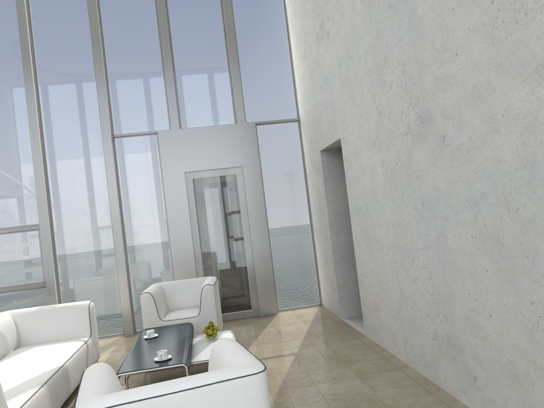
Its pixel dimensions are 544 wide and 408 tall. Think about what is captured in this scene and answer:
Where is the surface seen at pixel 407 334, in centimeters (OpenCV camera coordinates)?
(111, 107, 386)

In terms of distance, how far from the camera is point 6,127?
627 cm

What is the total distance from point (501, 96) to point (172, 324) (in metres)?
4.03

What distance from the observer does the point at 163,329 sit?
4615mm

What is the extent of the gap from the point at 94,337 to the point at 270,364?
188cm

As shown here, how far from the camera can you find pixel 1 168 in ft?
20.5

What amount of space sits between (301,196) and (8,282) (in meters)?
4.09

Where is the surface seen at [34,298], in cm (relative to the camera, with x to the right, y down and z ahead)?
(-314, 125, 623)

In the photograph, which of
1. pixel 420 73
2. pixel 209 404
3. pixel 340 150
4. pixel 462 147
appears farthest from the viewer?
pixel 340 150

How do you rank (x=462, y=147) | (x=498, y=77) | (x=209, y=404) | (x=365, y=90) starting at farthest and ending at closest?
(x=365, y=90) → (x=462, y=147) → (x=498, y=77) → (x=209, y=404)

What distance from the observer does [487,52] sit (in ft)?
7.94

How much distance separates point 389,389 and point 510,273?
1472 mm

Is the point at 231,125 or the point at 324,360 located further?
the point at 231,125

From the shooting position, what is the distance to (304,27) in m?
5.96

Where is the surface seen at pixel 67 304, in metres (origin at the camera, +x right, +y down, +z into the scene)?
(-2.12, 1.04, 4.88)

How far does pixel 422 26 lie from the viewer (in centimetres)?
304

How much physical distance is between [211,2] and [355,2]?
322 centimetres

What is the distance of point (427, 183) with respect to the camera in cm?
322

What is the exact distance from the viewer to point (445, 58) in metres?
2.82

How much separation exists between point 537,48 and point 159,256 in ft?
17.6

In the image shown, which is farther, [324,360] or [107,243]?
[107,243]

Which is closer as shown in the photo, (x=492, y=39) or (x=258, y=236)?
(x=492, y=39)

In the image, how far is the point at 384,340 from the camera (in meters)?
4.41
